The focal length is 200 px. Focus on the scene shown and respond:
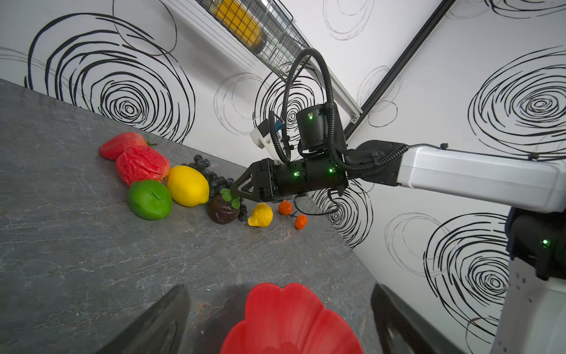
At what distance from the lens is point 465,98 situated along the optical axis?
0.685 metres

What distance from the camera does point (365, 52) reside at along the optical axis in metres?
0.746

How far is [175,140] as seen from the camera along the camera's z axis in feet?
1.969

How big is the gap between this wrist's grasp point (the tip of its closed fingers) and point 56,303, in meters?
0.238

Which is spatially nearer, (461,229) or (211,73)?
(211,73)

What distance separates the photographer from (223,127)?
65.3 cm

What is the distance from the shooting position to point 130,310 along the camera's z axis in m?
0.216

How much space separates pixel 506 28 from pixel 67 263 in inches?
47.46

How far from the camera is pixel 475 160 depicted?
10.29 inches

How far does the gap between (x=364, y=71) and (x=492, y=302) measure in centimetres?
80.6

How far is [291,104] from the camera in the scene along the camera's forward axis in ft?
2.410

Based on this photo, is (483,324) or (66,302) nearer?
(66,302)

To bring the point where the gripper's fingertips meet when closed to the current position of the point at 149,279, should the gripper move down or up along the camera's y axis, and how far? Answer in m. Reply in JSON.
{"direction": "down", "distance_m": 0.067}

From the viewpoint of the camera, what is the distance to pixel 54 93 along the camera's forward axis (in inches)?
16.60

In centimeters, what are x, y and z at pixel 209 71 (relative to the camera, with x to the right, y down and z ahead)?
(-19.9, -28.2, 55.2)

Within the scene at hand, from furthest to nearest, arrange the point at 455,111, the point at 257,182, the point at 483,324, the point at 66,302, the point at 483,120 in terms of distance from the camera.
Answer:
the point at 455,111, the point at 483,120, the point at 483,324, the point at 257,182, the point at 66,302

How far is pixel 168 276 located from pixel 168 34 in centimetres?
50.2

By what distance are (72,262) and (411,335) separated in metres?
0.315

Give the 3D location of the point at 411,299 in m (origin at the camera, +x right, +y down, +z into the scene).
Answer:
(0.434, 0.371, 0.657)

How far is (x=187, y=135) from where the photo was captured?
0.613 m

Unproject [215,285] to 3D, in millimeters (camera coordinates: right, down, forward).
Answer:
(-100, 150, 302)

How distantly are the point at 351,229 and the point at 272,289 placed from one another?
2.077 feet

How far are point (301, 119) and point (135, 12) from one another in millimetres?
438

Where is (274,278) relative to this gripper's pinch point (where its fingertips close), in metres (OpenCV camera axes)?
(-0.013, 0.130, 0.294)

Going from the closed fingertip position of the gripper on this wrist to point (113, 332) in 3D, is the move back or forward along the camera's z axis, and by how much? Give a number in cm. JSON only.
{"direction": "forward", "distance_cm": 10.2}

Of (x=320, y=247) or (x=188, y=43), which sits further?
(x=320, y=247)

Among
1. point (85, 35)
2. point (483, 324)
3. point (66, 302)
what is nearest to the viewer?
point (66, 302)
